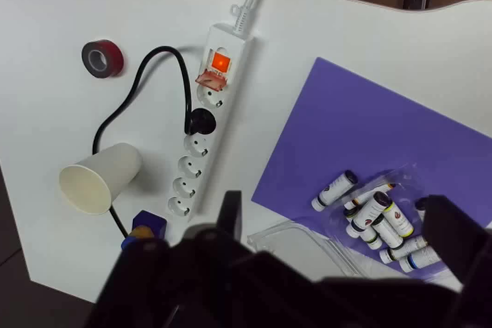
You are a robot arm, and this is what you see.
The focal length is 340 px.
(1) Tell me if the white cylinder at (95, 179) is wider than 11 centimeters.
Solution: no
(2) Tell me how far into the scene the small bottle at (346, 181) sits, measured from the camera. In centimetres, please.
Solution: 48.8 centimeters
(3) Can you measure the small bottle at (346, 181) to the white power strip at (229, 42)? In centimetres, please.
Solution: 24.7 centimeters
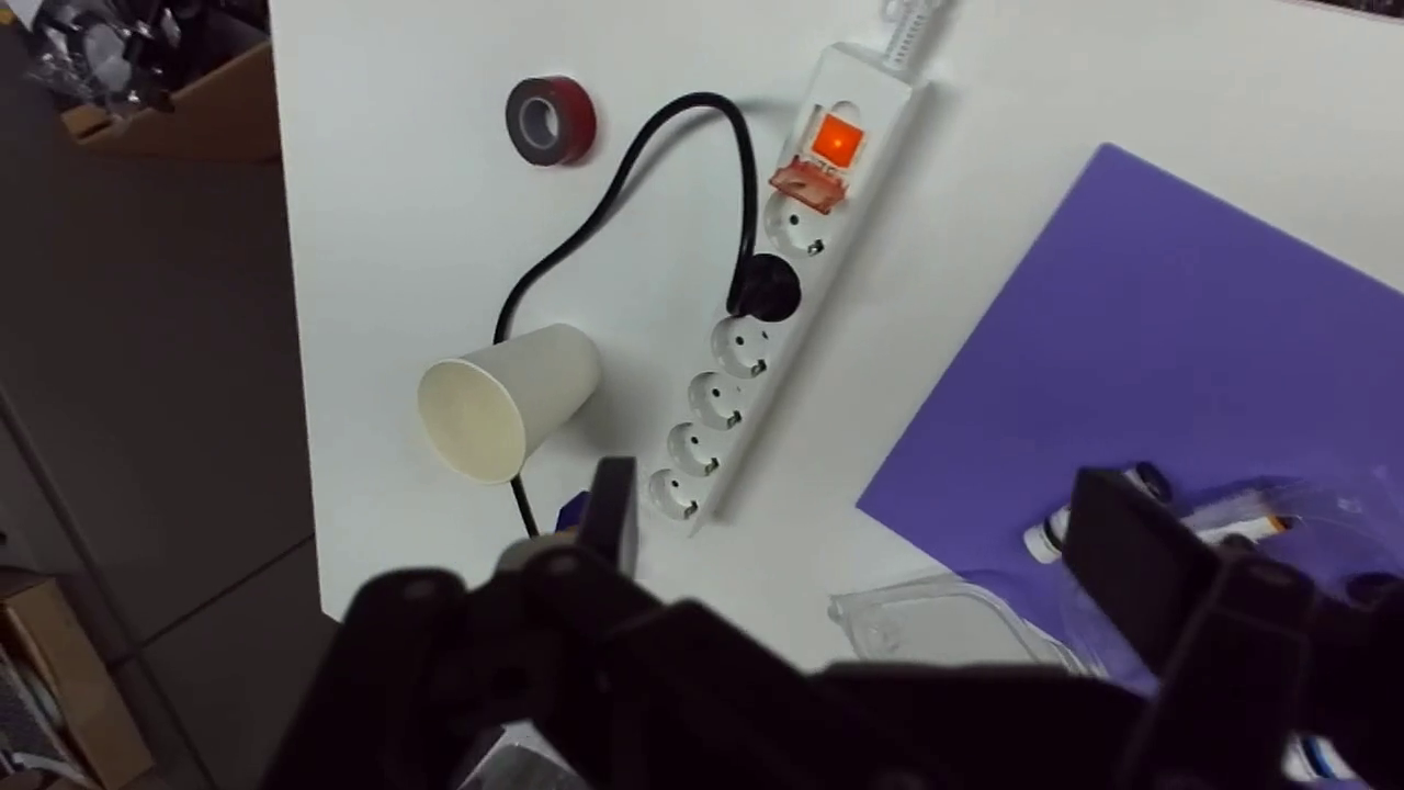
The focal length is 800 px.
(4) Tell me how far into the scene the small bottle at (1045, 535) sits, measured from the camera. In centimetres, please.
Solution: 45.6 centimeters
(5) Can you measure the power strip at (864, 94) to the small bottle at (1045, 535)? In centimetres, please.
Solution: 26.2 centimeters
